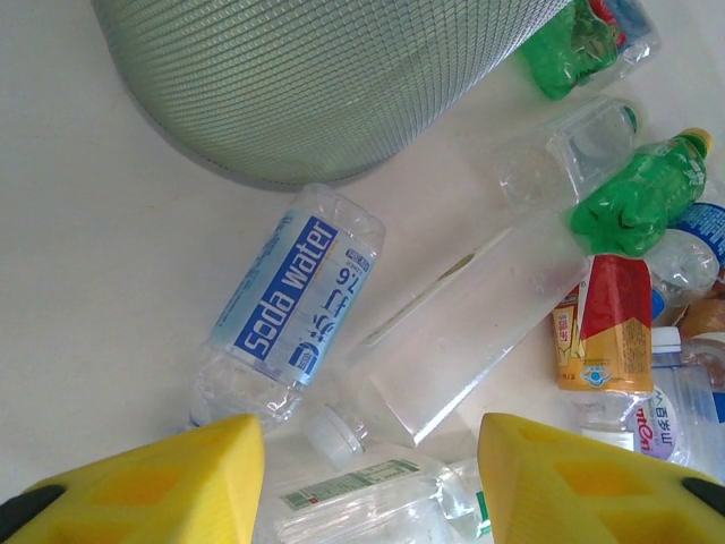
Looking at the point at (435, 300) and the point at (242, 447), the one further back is the point at (435, 300).
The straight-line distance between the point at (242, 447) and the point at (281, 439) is 18.7 cm.
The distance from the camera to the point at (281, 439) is 25.5 cm.
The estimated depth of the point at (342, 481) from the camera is 23.9 cm.
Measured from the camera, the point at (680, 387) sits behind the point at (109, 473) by 23.6 cm.
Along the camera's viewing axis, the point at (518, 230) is 28.5 cm out.
